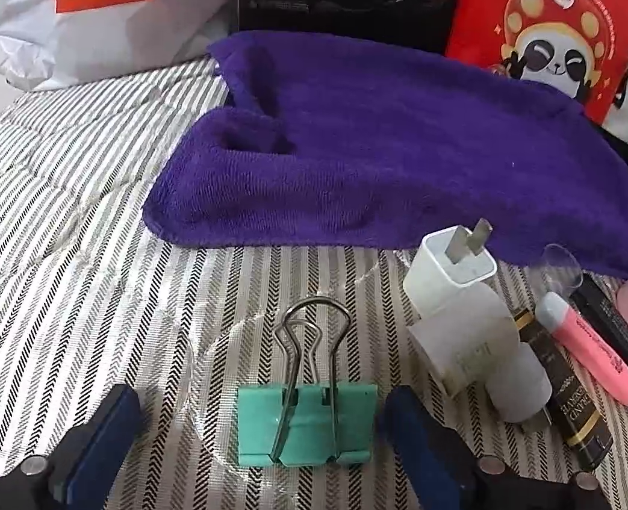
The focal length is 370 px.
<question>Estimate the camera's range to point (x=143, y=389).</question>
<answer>Around 11.0 cm.</answer>
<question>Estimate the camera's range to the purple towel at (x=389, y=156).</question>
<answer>Around 21.3 cm.</answer>
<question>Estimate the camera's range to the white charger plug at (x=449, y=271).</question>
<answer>Around 12.9 cm.</answer>
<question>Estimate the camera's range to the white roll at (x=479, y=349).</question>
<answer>Around 10.5 cm.</answer>
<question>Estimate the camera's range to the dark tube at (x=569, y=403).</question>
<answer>Around 11.6 cm.</answer>
